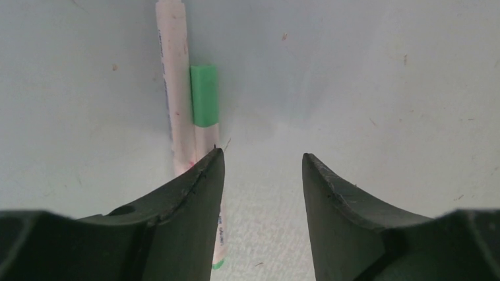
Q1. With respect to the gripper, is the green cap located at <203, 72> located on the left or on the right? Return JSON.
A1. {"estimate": "left"}

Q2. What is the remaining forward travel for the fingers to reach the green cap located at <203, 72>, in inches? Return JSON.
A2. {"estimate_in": 1.0}

